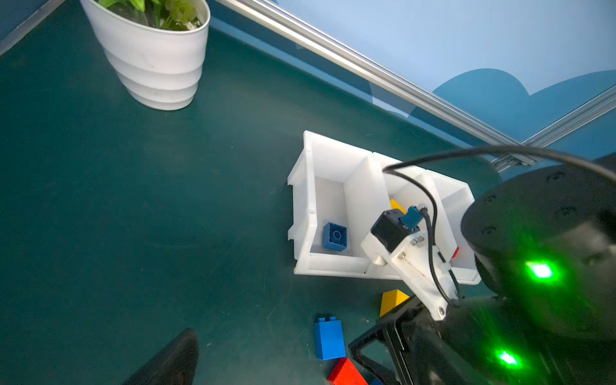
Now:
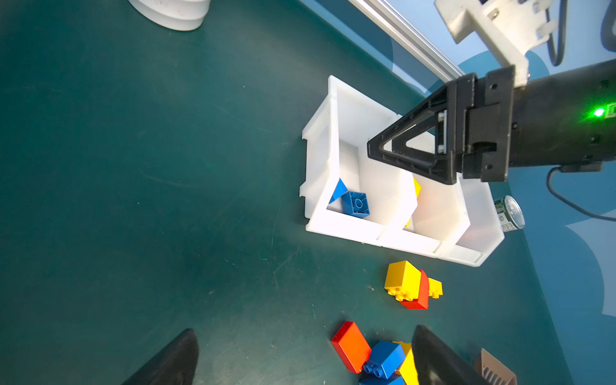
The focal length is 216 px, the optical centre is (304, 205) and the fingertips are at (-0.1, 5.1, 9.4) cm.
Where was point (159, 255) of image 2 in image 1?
[162, 314]
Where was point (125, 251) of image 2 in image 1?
[131, 315]
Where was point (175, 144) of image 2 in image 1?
[173, 210]
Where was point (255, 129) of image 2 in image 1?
[244, 183]
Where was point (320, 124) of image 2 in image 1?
[300, 173]
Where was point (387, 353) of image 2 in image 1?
out of view
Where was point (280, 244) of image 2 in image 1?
[272, 289]
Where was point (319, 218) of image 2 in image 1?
[305, 261]
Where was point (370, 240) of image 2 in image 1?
[358, 274]
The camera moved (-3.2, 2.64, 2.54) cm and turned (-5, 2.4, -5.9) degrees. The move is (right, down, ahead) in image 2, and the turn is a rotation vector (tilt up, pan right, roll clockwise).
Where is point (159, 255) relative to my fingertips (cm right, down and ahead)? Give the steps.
Same point in image 1: (162, 314)
Lens distortion: small, but non-square pixels can throw off triangulation
Estimated depth ~ 19.1 cm
Right of the camera ~ -12.8 cm
Down from the camera ~ 4.0 cm
From the fingertips = (right, down, depth) - fingertips = (-12.8, 4.0, 19.1) - (-0.1, 5.1, 9.4) = (-12.7, -1.1, 9.7) cm
If I closed now, would that point be between the fingertips? no
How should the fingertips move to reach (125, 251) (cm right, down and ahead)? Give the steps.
Same point in image 1: (131, 315)
Lens distortion: small, but non-square pixels can throw off triangulation
Estimated depth ~ 18.0 cm
Right of the camera ~ -15.0 cm
Down from the camera ~ 3.5 cm
From the fingertips = (right, down, depth) - fingertips = (-15.0, 3.5, 18.0) - (-0.1, 5.1, 9.4) = (-14.9, -1.6, 8.6) cm
If I closed now, would that point be between the fingertips? no
